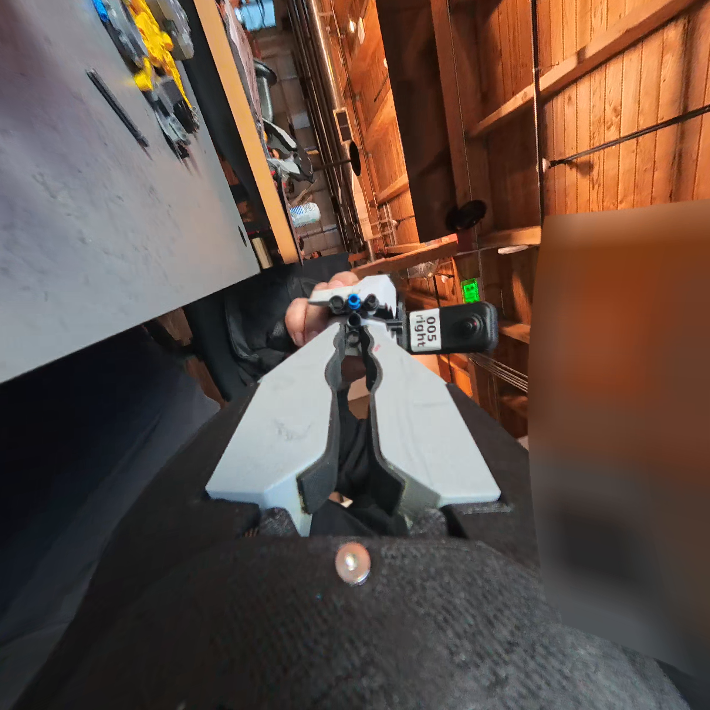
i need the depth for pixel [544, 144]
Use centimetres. 302.8 centimetres, roughly.
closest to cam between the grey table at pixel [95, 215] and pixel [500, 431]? Pixel [500, 431] is in front.
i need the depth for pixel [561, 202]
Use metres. 3.022 metres or so.
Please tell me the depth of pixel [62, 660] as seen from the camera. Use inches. Approximately 1.7 inches.
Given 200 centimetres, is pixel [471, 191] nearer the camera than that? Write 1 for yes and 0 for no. 0
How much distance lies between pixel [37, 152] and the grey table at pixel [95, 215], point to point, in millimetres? It comes to 24 millimetres.
